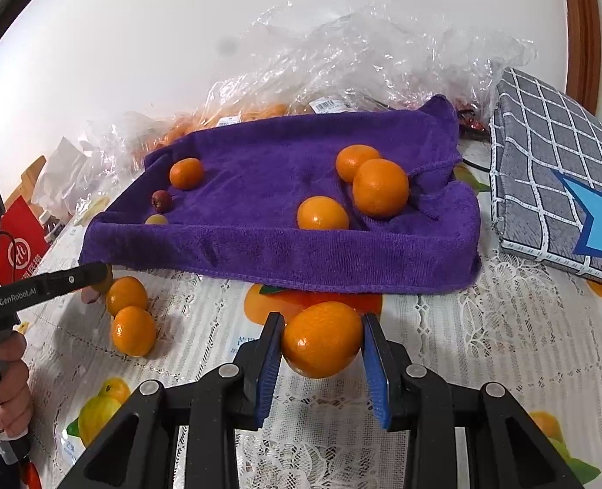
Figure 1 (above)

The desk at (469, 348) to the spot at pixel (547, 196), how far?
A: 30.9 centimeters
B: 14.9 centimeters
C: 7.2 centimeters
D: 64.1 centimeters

B

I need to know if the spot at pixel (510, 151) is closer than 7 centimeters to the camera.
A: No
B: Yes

A

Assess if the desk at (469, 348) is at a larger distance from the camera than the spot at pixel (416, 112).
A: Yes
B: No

B

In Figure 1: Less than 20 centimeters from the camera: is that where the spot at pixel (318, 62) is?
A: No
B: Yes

A

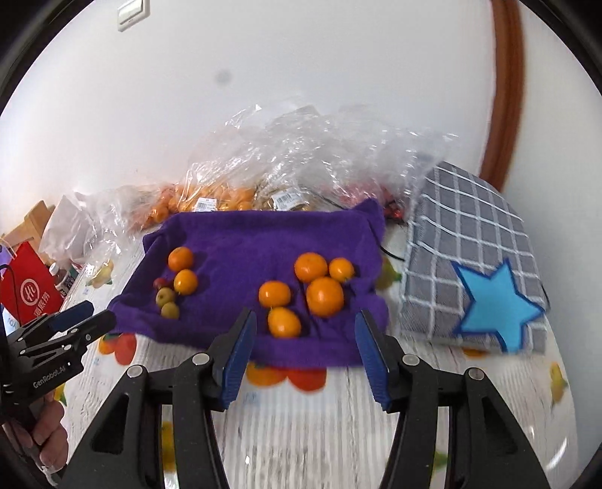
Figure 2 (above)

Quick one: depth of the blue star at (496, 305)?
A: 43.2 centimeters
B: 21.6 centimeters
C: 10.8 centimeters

B

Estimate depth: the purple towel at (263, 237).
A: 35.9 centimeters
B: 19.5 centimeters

A

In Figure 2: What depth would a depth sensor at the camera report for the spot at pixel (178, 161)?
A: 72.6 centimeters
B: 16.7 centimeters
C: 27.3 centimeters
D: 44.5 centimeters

D

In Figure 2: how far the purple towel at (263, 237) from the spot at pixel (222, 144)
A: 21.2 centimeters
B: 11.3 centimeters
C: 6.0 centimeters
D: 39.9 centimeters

A

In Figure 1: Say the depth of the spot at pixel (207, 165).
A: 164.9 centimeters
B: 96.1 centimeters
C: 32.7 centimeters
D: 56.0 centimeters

C

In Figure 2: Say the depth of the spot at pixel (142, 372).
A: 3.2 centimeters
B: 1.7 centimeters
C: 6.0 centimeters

C

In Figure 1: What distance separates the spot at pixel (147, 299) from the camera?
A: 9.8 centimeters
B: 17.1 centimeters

B

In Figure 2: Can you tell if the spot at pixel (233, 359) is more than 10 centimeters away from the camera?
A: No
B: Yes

A

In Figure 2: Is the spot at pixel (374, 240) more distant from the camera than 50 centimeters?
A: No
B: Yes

A

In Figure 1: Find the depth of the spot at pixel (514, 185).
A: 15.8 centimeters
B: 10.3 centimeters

A

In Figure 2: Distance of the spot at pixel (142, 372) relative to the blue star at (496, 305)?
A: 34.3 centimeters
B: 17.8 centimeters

A

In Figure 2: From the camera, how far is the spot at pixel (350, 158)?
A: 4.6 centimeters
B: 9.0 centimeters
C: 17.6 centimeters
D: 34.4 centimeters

D

